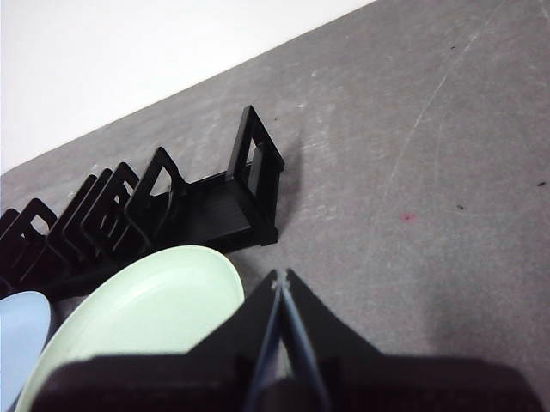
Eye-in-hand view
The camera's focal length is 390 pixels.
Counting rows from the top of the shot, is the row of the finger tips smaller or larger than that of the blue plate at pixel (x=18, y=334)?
smaller
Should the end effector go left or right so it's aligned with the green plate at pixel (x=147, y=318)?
left
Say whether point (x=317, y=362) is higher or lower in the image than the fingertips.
lower
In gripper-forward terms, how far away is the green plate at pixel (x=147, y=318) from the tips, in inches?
about 5.5 in
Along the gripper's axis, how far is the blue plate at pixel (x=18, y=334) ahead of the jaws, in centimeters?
about 21.1 cm
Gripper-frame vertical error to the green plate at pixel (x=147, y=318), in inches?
down by 4.8 in
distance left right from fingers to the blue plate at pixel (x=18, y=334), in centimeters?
left by 27.2 cm
